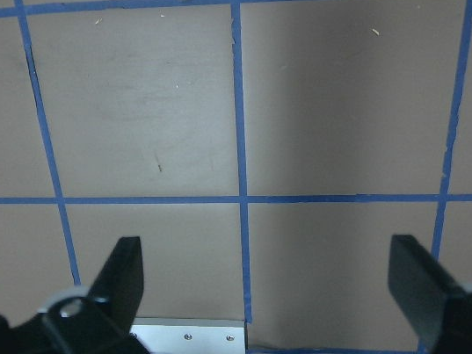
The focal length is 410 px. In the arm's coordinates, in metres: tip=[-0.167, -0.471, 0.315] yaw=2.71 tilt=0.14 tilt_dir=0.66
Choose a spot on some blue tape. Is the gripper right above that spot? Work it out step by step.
Blue tape: at (460, 73)
Going straight down, the gripper lands at: (270, 83)
Error right in the image ≈ 0.205 m
Error up in the image ≈ 0.010 m
Image right, in the arm's axes = (cos(yaw), sin(yaw)) = (cos(2.71), sin(2.71)) = (-0.908, 0.418)
Image up, in the arm's axes = (-sin(yaw), cos(yaw)) = (-0.418, -0.908)
Move = error right × image right + error up × image up = 0.205 × (-0.908, 0.418) + 0.010 × (-0.418, -0.908) = (-0.190, 0.077) m
Target = tip + move = (-0.167, -0.471) + (-0.190, 0.077) = (-0.357, -0.394) m
Length of the move = √((-0.190)² + 0.077²) = 0.205 m
Lined up (within 0.02 m)? 0.205 ≥ 0.02, so no
